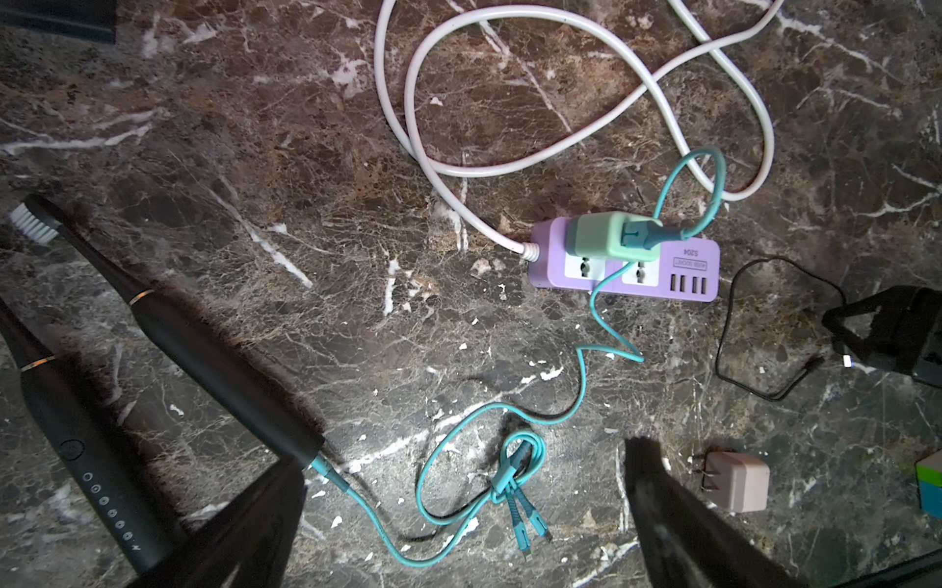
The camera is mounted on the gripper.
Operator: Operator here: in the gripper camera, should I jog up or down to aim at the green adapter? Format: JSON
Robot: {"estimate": "up"}
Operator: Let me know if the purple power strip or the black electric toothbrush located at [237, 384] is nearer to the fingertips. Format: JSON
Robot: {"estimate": "black electric toothbrush"}
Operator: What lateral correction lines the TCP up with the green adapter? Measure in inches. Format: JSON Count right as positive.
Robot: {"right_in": 3.3}
